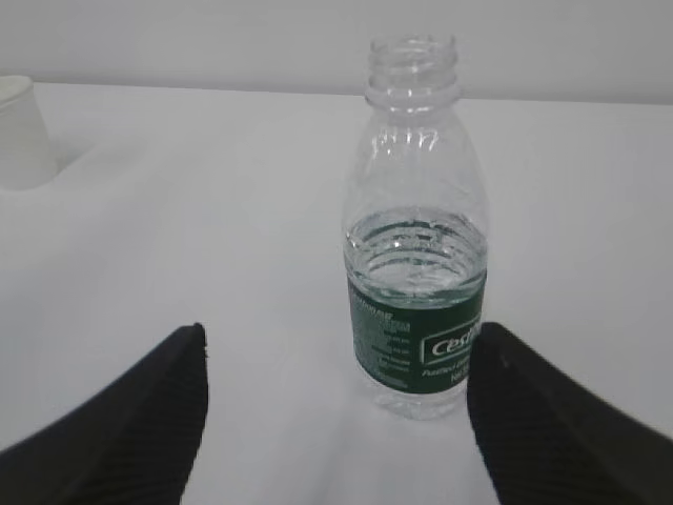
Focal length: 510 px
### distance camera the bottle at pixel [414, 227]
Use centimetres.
It's 19.5 cm away.

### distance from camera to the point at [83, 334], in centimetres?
Estimated at 32.0 cm.

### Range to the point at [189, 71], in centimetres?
66.2 cm from the camera.

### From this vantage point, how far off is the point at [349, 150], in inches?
18.9 in from the camera.

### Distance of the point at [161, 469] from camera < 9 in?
yes

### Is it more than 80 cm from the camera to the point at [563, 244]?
no

